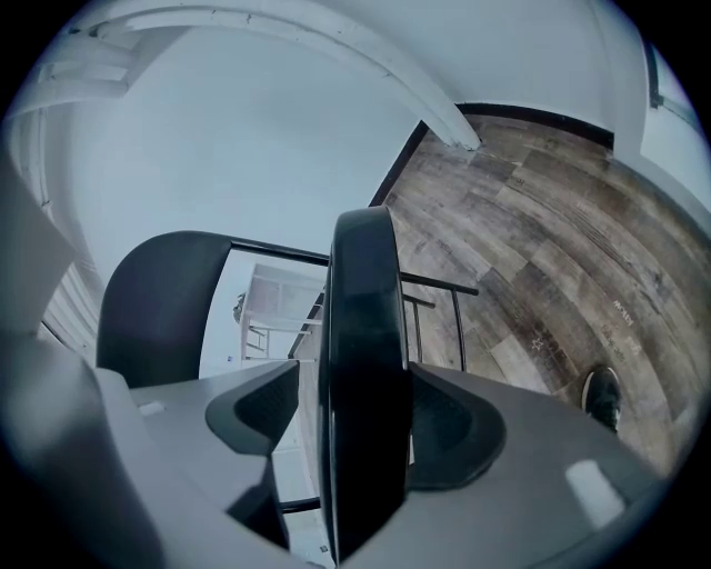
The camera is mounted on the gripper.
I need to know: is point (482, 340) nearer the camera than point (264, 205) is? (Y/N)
Y.
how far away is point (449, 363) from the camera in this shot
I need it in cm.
Approx. 60.5 centimeters.
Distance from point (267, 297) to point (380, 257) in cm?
Approx. 130.8 centimeters.
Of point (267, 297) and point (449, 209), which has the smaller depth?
Point (449, 209).
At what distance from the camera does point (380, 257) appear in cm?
Approx. 11.6 centimeters.
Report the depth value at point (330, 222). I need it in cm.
Approx. 123.6 centimeters.
